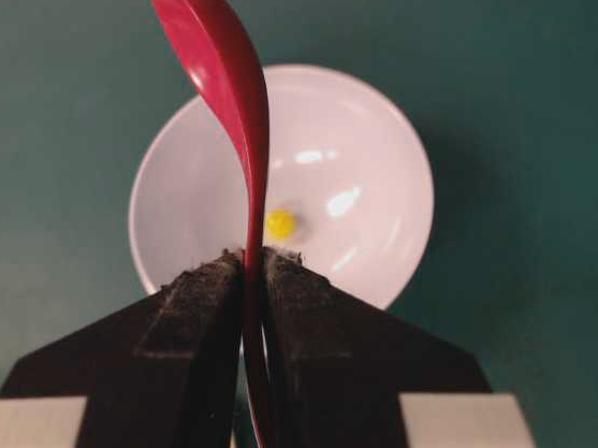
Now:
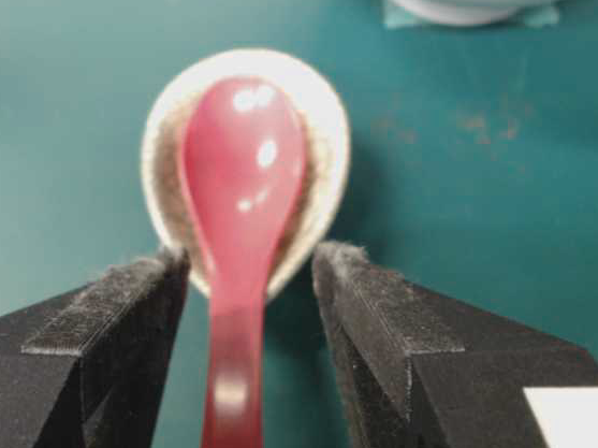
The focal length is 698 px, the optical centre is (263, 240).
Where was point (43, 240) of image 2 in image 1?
out of view
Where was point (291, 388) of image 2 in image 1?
out of view
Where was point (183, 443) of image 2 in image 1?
out of view
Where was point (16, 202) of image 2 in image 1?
out of view
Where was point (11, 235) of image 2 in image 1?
out of view
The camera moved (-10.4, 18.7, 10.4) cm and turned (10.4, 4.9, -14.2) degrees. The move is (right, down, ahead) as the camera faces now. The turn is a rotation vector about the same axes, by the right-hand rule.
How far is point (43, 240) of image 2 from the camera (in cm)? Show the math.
In image 1: out of view, so can't triangulate
Depth by eye ≈ 23.2 cm
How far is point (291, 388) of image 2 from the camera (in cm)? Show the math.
In image 1: out of view, so can't triangulate
Depth by eye ≈ 20.4 cm
